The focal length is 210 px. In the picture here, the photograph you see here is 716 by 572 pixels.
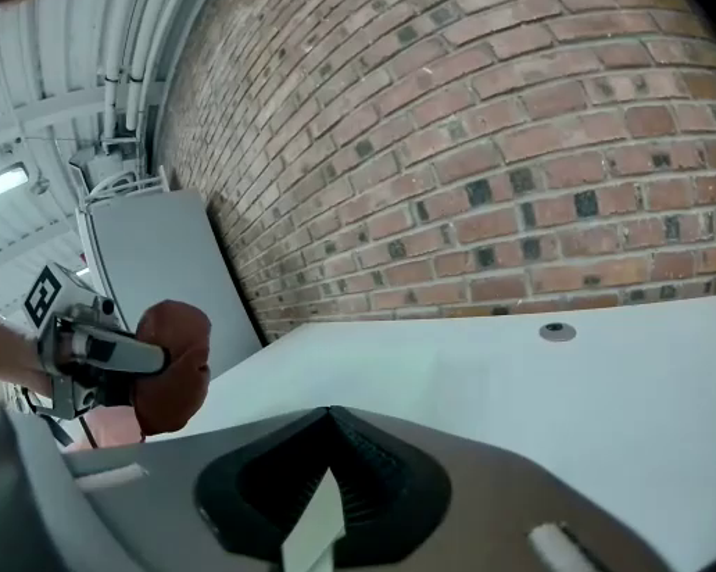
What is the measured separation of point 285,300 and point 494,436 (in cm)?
77.7

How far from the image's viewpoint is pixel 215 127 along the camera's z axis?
0.679m

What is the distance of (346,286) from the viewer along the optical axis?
59.7 cm

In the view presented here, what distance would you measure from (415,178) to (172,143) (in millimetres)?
1738

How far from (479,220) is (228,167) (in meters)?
0.922

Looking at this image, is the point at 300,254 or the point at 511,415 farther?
the point at 300,254

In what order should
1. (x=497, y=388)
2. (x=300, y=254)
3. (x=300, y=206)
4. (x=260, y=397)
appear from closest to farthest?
1. (x=497, y=388)
2. (x=260, y=397)
3. (x=300, y=206)
4. (x=300, y=254)

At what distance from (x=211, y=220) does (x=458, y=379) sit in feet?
4.191

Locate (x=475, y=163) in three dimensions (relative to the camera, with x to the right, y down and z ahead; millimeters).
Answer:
(210, -219, 328)

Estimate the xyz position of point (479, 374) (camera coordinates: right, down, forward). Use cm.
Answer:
(17.0, 11.7, 25.7)

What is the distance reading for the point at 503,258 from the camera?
0.357m

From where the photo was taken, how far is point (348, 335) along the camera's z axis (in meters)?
0.537

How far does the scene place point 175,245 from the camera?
69.7 centimetres

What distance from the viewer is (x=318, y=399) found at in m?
0.318

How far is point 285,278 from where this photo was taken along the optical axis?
0.750m

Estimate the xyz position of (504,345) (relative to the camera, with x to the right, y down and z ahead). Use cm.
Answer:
(23.1, 8.7, 29.0)

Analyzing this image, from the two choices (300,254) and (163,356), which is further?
(300,254)

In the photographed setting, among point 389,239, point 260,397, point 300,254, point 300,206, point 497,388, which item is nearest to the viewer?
point 497,388

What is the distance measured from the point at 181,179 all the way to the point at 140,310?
1066 millimetres

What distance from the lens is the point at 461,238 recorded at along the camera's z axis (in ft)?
1.277

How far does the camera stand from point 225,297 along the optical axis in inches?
33.21

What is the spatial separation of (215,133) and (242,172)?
0.300 meters

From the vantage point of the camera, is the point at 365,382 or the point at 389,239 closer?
the point at 365,382
